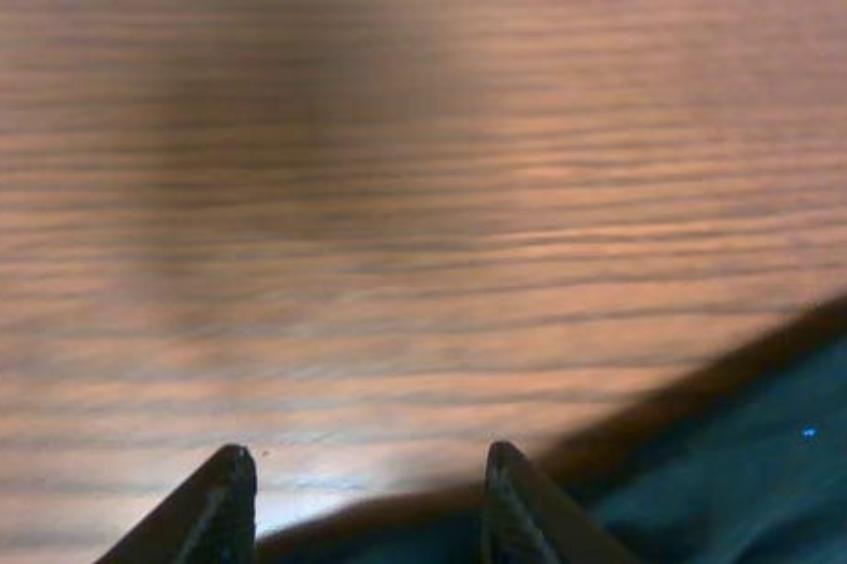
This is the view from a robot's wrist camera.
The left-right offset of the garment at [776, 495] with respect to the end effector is 149 millimeters to the right.
